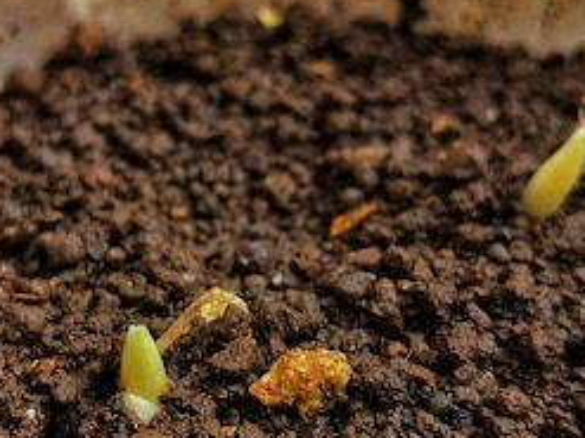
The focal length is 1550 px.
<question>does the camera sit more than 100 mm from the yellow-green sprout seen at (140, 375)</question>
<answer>yes</answer>
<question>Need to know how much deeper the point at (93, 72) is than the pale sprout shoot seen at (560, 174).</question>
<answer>The point at (93, 72) sits 38 mm further back.</answer>
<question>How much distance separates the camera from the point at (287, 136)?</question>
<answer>About 227 mm.</answer>
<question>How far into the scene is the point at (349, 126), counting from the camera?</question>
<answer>Looks like 225 mm.</answer>
